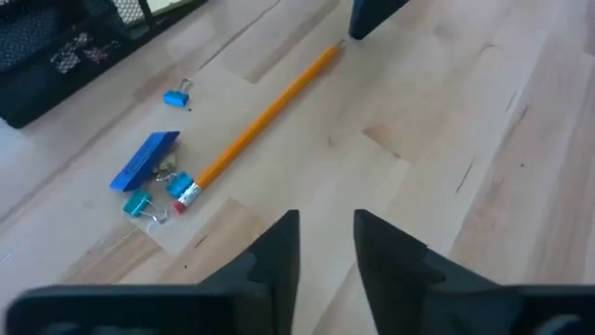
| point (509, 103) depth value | 243mm |
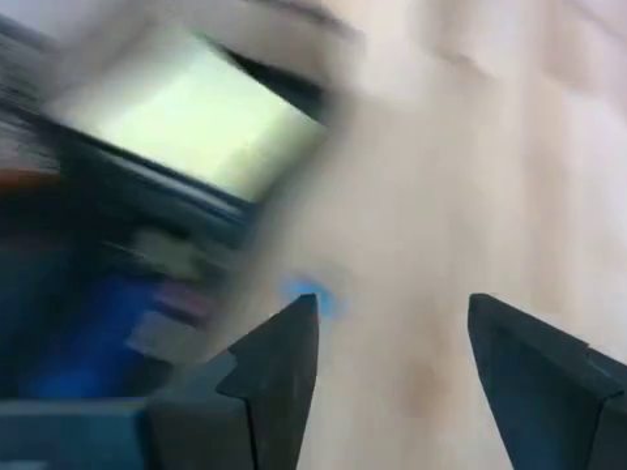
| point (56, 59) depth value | 250mm |
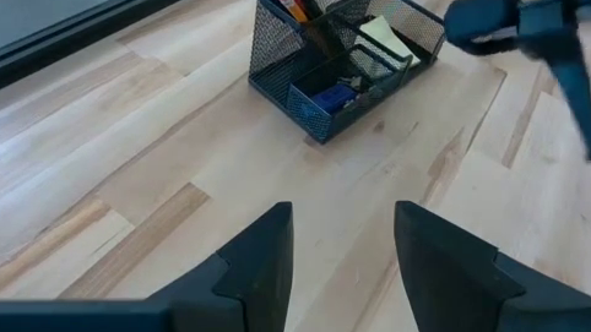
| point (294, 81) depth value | 362mm |
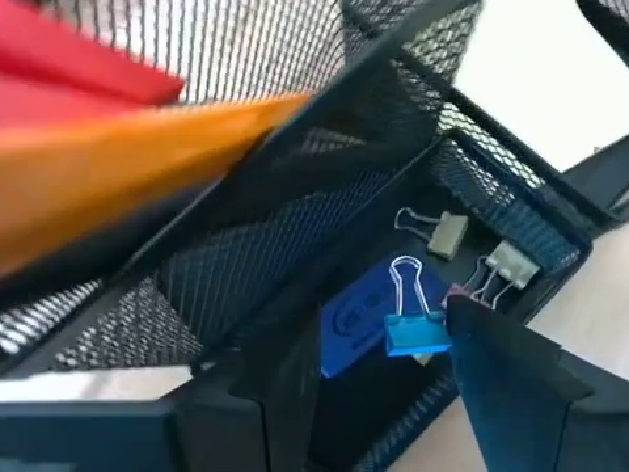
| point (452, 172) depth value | 153mm |
